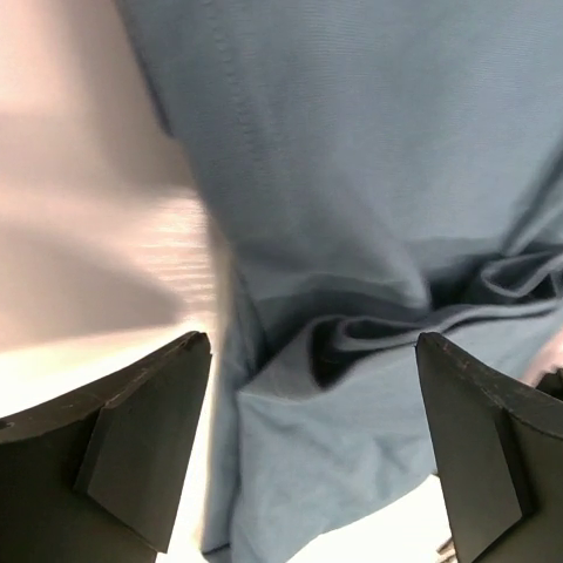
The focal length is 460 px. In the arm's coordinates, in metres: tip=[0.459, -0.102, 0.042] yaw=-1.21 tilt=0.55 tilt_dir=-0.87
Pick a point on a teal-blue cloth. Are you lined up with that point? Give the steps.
Teal-blue cloth: pixel (414, 167)
Where the gripper would land: (278, 292)
Error right in the image ≈ 0.056 m
Error up in the image ≈ 0.037 m
Image right, in the arm's axes = (cos(yaw), sin(yaw)) = (cos(-1.21), sin(-1.21)) = (0.353, -0.936)
Image up, in the arm's axes = (-sin(yaw), cos(yaw)) = (0.936, 0.353)
Move = error right × image right + error up × image up = 0.056 × (0.353, -0.936) + 0.037 × (0.936, 0.353) = (0.054, -0.039) m
Goal = tip + move = (0.459, -0.102) + (0.054, -0.039) = (0.513, -0.141) m
Length of the move = √(0.054² + (-0.039)²) = 0.067 m
Lined up (within 0.02 m)? 0.067 ≥ 0.02, so no
